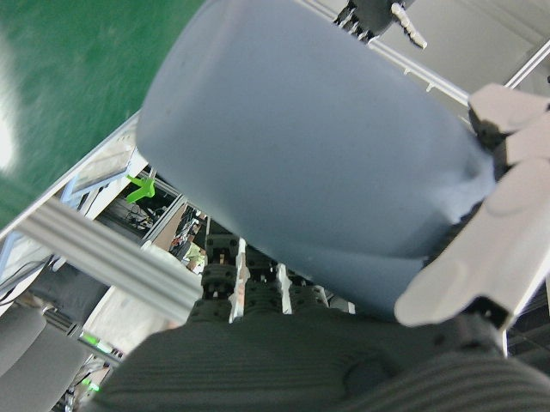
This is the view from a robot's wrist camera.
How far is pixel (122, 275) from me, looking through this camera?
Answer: 0.542 m
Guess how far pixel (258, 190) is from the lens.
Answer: 0.099 m
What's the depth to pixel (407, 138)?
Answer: 0.097 m
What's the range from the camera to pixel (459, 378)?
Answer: 0.061 m
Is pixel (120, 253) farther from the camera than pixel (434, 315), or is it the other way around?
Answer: pixel (120, 253)
